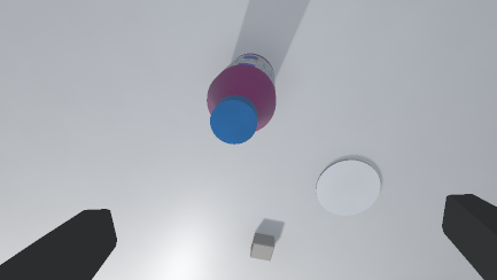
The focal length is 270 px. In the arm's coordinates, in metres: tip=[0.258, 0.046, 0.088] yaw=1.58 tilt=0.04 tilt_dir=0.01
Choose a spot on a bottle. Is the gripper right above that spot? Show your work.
Bottle: pixel (238, 109)
Going straight down, the gripper lands at: (274, 101)
Offset right in the image: about -0.023 m
Offset up in the image: about 0.008 m (measured parallel to the ground, though from here the point appears below the landing spot)
Image right, in the arm's axes = (cos(yaw), sin(yaw)) = (cos(1.58), sin(1.58)) = (-0.009, 1.000)
Image up, in the arm's axes = (-sin(yaw), cos(yaw)) = (-1.000, -0.009)
Move = offset right * image right + offset up * image up = -0.023 * (-0.009, 1.000) + 0.008 * (-1.000, -0.009) = (-0.008, -0.023) m
Goal = tip + move = (0.258, 0.046) + (-0.008, -0.023) = (0.250, 0.023) m
Distance to move = sqrt((-0.008)^2 + (-0.023)^2) = 0.024 m
Lined up (within 0.02 m)? 0.024 >= 0.02, so no
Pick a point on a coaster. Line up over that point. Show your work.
Coaster: pixel (348, 187)
Going straight down, the gripper lands at: (274, 101)
Offset right in the image: about 0.097 m
Offset up in the image: about -0.157 m
Image right, in the arm's axes = (cos(yaw), sin(yaw)) = (cos(1.58), sin(1.58)) = (-0.009, 1.000)
Image up, in the arm's axes = (-sin(yaw), cos(yaw)) = (-1.000, -0.009)
Move = offset right * image right + offset up * image up = 0.097 * (-0.009, 1.000) + (-0.157) * (-1.000, -0.009) = (0.156, 0.098) m
Goal = tip + move = (0.258, 0.046) + (0.156, 0.098) = (0.414, 0.144) m
Distance to move = sqrt(0.156^2 + 0.098^2) = 0.184 m
Lined up before the move (within 0.02 m)? 0.184 >= 0.02, so no
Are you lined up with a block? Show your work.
Block: pixel (262, 247)
Going straight down, the gripper lands at: (274, 101)
Offset right in the image: about -0.025 m
Offset up in the image: about -0.236 m
Image right, in the arm's axes = (cos(yaw), sin(yaw)) = (cos(1.58), sin(1.58)) = (-0.009, 1.000)
Image up, in the arm's axes = (-sin(yaw), cos(yaw)) = (-1.000, -0.009)
Move = offset right * image right + offset up * image up = -0.025 * (-0.009, 1.000) + (-0.236) * (-1.000, -0.009) = (0.236, -0.023) m
Goal = tip + move = (0.258, 0.046) + (0.236, -0.023) = (0.494, 0.023) m
Distance to move = sqrt(0.236^2 + (-0.023)^2) = 0.237 m
Lined up (within 0.02 m)? 0.237 >= 0.02, so no
